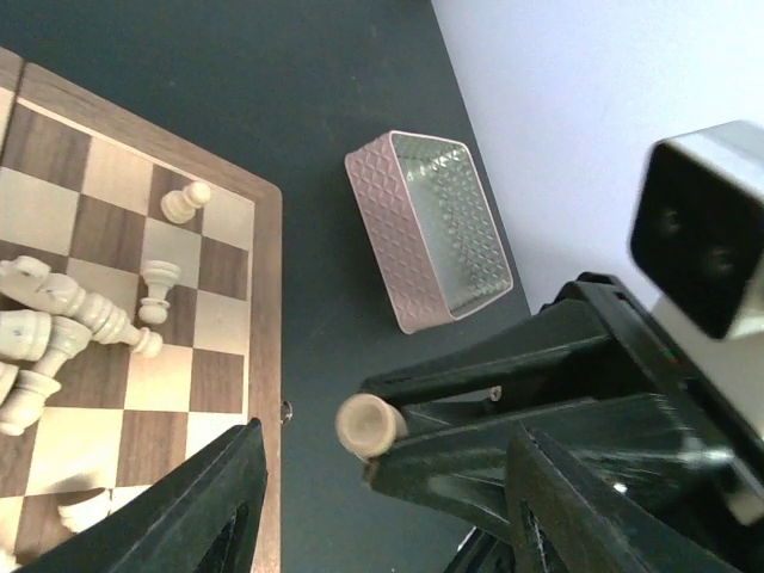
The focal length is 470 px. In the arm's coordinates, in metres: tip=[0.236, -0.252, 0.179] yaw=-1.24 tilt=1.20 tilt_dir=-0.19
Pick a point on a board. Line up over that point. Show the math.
Board: pixel (128, 414)
Spot straight below the gripper: (84, 488)
Offset right in the image ≈ 0.008 m
Offset up in the image ≈ 0.030 m
Image right, in the arm's axes = (cos(yaw), sin(yaw)) = (cos(-1.24), sin(-1.24)) = (0.325, -0.946)
Image up, in the arm's axes = (-sin(yaw), cos(yaw)) = (0.946, 0.325)
Move = offset right × image right + offset up × image up = 0.008 × (0.325, -0.946) + 0.030 × (0.946, 0.325) = (0.031, 0.002) m
New position = tip + move = (0.236, -0.252) + (0.031, 0.002) = (0.267, -0.250) m
Distance to move = √(0.031² + 0.002²) = 0.031 m
Already lined up (within 0.02 m)? 0.031 ≥ 0.02, so no
